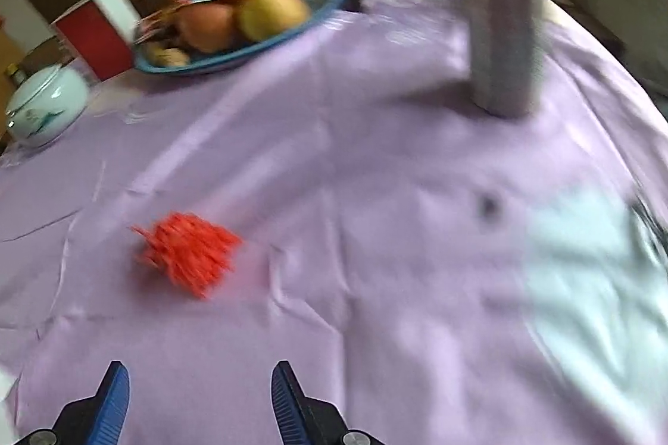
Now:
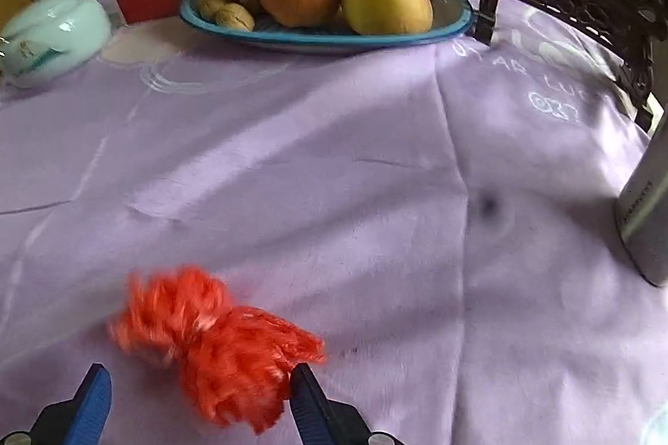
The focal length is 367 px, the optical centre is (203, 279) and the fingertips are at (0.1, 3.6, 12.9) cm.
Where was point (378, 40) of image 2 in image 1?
[270, 42]
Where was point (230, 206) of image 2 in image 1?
[188, 173]
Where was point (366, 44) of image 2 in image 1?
[262, 48]
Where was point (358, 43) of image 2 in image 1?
[257, 49]
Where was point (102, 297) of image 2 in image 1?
[122, 243]
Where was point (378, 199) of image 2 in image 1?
[274, 141]
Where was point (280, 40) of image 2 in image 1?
[205, 65]
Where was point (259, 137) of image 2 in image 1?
[197, 130]
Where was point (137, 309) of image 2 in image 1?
[147, 242]
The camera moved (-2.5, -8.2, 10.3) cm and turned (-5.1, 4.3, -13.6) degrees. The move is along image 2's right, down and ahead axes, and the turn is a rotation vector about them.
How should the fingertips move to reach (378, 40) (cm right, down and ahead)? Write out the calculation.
Match in image 1: (270, 42)
Lens distortion: too large to triangulate
Depth ≈ 20.7 cm
Right of the camera ≈ 13.0 cm
Down from the camera ≈ -17.8 cm
Offset = (right, down, depth) - fingertips = (13.0, -17.8, 20.7) - (0.1, 3.6, 12.9) = (12.9, -21.4, 7.8) cm
Is that point where the fingertips would close? no
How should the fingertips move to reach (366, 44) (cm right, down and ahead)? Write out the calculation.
Match in image 1: (262, 48)
Lens distortion: too large to triangulate
Depth ≈ 21.1 cm
Right of the camera ≈ 12.0 cm
Down from the camera ≈ -17.4 cm
Offset = (right, down, depth) - fingertips = (12.0, -17.4, 21.1) - (0.1, 3.6, 12.9) = (11.9, -21.0, 8.2) cm
Is that point where the fingertips would close? no
